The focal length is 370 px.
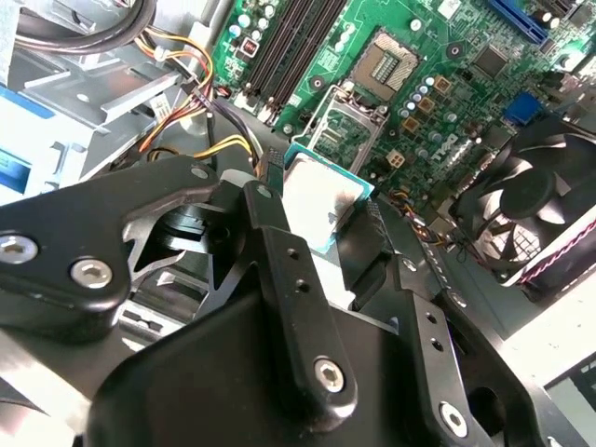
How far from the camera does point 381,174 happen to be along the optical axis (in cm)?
32.0

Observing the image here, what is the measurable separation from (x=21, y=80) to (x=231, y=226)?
132 mm

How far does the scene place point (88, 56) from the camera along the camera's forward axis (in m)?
0.206

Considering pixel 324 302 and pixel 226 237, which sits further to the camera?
pixel 226 237

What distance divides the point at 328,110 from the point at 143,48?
139 millimetres

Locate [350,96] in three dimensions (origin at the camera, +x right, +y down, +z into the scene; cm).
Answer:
(4.2, -9.8, 28.9)

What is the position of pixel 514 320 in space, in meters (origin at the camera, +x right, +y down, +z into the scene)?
(0.131, 0.060, 0.220)

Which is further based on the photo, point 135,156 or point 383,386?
point 135,156

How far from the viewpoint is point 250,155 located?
0.329 m

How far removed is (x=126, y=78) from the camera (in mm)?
221

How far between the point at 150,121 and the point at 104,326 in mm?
271

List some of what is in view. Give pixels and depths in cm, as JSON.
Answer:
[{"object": "small flat square silver-topped cpu", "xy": [321, 195], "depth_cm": 14.6}, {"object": "green motherboard", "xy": [424, 42], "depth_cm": 27.2}]

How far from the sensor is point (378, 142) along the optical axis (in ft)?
1.023

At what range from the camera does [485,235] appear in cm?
25.3

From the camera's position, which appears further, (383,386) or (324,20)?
(324,20)

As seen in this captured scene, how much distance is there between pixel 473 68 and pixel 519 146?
73 mm

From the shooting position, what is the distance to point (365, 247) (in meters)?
0.136

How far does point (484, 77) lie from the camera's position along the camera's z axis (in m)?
0.284
